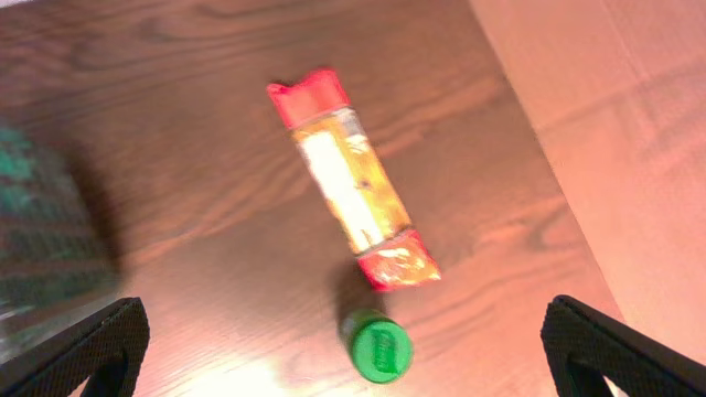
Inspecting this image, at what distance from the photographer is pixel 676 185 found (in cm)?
40.2

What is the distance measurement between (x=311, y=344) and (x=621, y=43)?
1.658 feet

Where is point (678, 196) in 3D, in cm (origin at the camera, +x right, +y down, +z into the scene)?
(37.5, 0.0, 40.4)

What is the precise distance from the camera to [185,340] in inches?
16.77

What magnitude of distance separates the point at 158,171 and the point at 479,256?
44.6cm

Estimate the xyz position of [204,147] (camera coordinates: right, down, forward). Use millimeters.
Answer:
(-186, -63, 457)

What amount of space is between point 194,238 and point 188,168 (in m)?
0.089

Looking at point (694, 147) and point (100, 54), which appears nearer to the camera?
point (694, 147)

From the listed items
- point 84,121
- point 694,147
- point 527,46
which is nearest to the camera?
point 694,147

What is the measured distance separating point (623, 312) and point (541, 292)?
0.465 feet

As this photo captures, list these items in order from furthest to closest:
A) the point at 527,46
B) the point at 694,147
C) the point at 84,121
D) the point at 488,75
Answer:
the point at 488,75 → the point at 527,46 → the point at 84,121 → the point at 694,147

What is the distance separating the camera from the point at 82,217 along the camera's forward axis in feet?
1.223

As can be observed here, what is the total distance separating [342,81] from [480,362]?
0.439m

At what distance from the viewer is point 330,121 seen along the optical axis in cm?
46.3

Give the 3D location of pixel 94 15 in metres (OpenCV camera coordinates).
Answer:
(-0.326, -0.230, 0.451)

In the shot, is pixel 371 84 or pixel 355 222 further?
pixel 371 84

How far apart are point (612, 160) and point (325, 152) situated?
1.215 feet

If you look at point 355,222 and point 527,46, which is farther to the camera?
point 527,46

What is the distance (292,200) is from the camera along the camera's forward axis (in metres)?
0.471

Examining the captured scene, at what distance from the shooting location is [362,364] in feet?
1.245

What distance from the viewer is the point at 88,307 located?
11.90 inches

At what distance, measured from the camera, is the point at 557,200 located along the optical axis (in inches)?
21.73

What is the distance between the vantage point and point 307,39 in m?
0.503
